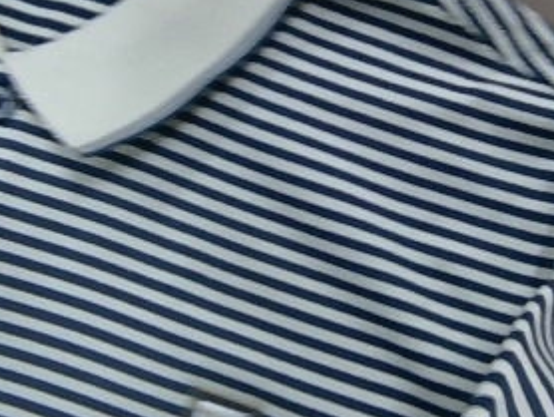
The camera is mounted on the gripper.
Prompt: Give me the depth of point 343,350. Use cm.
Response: 25.5

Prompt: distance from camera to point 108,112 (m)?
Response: 0.273

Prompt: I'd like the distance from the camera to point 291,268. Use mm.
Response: 262

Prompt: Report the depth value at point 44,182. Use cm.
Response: 27.7

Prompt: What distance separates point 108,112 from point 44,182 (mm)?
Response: 28

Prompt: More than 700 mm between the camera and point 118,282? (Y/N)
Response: N

